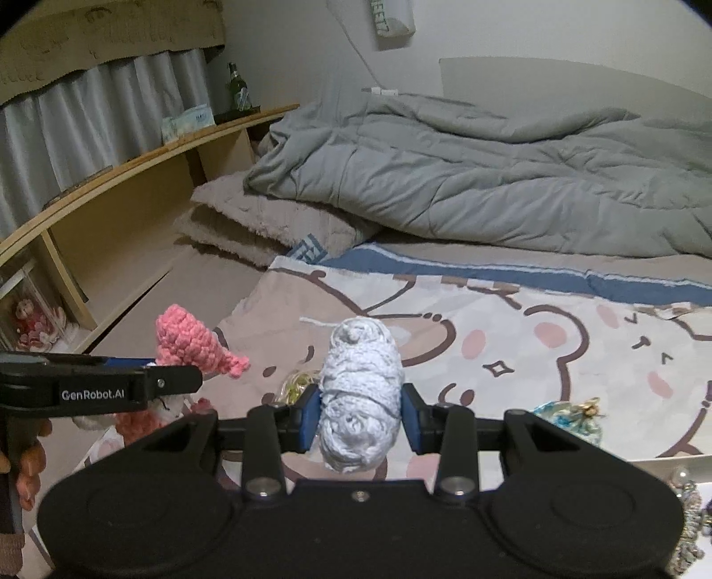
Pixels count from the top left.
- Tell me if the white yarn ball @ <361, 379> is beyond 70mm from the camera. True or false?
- true
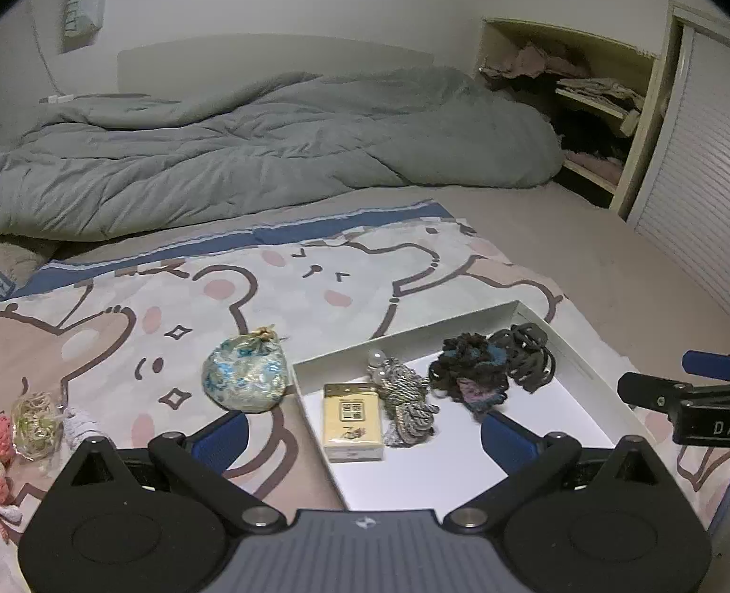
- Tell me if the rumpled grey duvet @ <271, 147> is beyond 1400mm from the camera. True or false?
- false
